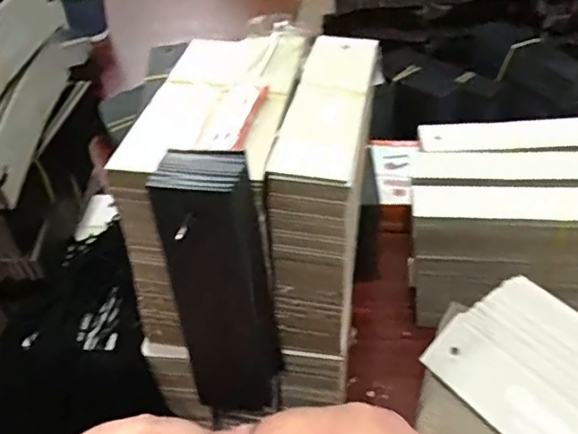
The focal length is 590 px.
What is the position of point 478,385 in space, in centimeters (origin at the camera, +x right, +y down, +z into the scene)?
(9.7, 8.6, 30.6)

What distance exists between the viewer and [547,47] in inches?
21.64

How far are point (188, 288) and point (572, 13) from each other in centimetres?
52.0

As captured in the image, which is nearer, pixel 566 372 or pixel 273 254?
pixel 273 254

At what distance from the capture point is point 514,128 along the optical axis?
43.7cm

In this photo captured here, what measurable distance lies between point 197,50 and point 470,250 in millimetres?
208

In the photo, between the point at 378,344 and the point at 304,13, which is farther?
the point at 304,13

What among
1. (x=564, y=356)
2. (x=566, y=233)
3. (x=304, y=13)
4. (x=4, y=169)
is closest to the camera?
(x=4, y=169)

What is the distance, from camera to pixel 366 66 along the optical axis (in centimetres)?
29.5

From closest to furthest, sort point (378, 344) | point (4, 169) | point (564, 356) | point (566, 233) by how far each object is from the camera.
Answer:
point (4, 169)
point (564, 356)
point (566, 233)
point (378, 344)

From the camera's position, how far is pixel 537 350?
30.6 centimetres

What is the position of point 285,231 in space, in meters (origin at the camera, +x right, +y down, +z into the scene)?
(-0.002, 0.006, 0.247)

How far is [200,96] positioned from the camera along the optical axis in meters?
0.305

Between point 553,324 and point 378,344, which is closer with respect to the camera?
point 553,324

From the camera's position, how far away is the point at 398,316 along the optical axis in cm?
45.3

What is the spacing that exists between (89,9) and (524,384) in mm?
792

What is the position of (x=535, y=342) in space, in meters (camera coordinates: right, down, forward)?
(0.126, 0.065, 0.308)

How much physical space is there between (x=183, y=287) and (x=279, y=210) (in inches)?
1.97

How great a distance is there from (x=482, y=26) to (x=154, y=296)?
47.5cm

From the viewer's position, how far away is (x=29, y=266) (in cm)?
31.0

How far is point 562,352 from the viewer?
0.990ft

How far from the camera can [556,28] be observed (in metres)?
0.595

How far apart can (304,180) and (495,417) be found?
16.3 centimetres
